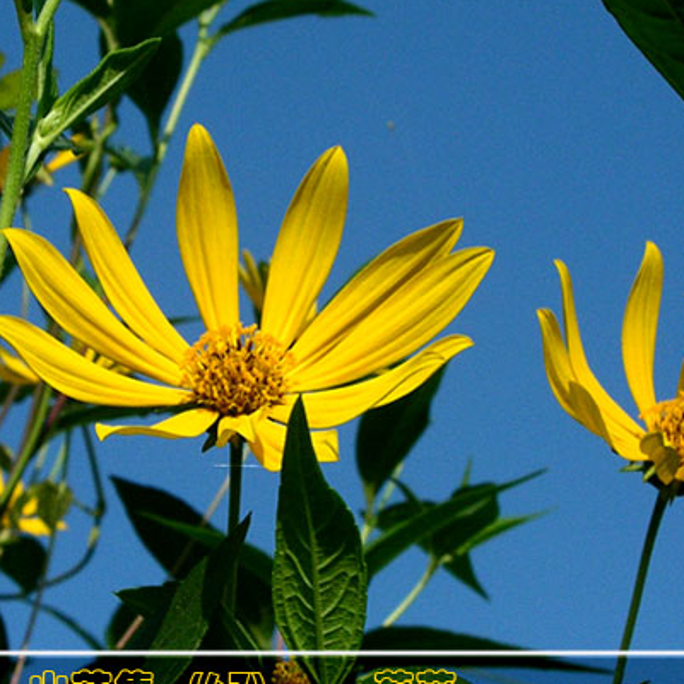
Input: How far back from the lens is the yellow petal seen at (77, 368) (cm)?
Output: 31.9 centimetres
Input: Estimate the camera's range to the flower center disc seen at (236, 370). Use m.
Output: 0.325 metres
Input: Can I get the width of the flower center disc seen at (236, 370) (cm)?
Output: 1.9 centimetres
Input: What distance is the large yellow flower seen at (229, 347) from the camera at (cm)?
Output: 33.1 centimetres
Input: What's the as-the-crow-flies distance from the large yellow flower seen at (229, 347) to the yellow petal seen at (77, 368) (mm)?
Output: 27 millimetres
